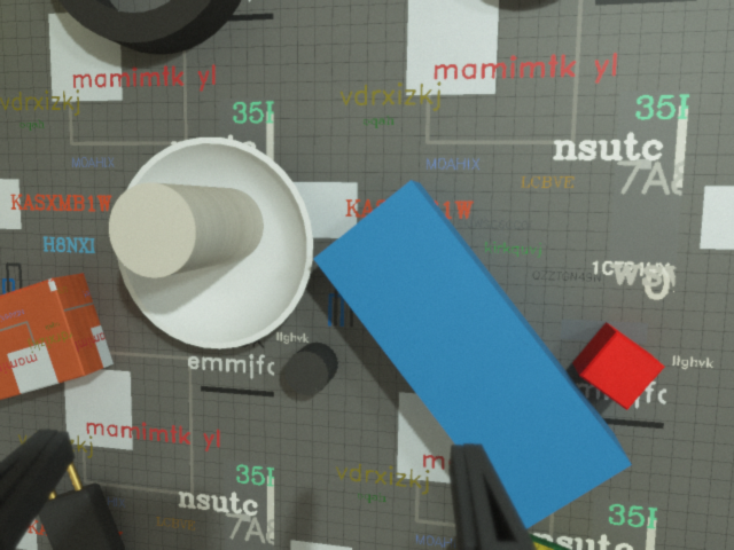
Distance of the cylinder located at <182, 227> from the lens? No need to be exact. 10 inches
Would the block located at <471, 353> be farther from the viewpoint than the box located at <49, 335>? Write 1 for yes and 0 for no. 0
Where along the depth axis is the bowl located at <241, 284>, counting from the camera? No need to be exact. 13 inches
